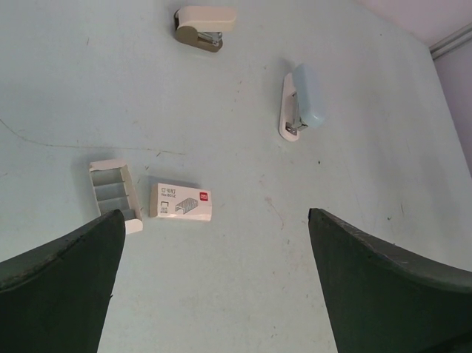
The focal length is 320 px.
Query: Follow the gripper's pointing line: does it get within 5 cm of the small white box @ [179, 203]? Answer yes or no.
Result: No.
